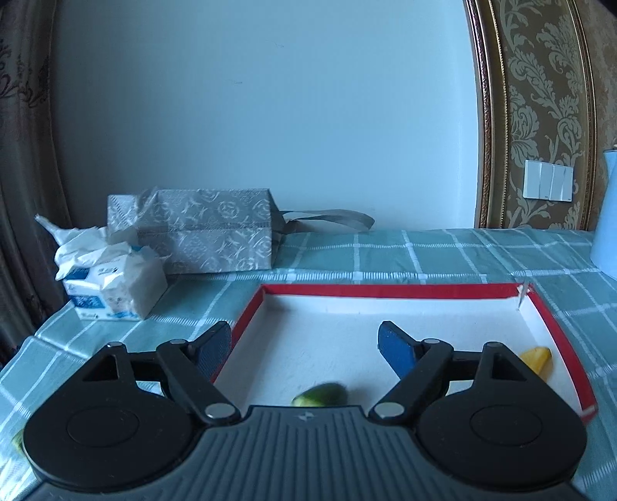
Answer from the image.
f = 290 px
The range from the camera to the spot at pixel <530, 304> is 9.9 inches.
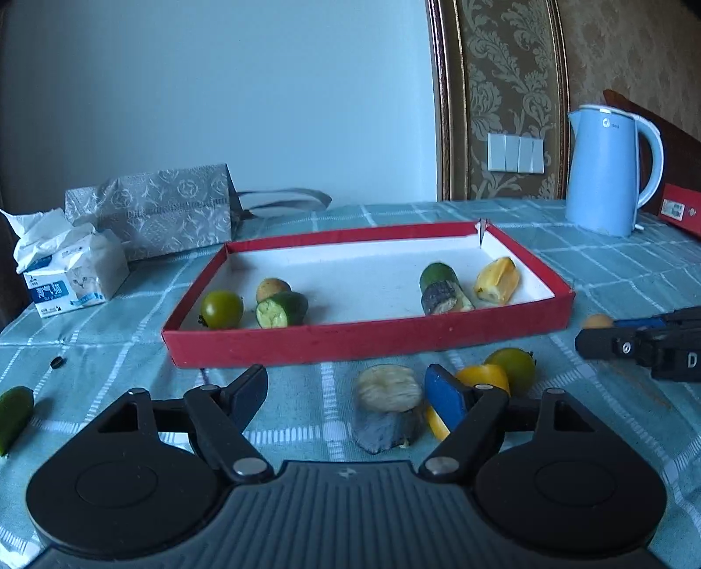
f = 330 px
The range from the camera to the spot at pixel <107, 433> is 2.4 inches.
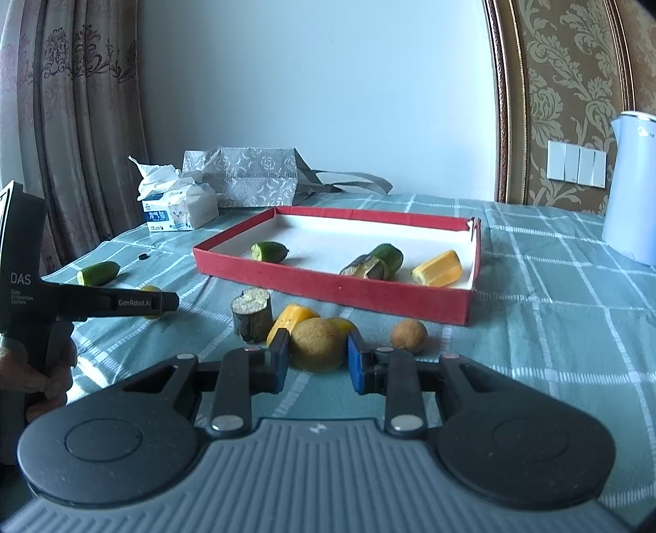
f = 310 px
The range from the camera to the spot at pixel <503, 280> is 11.4 inches.
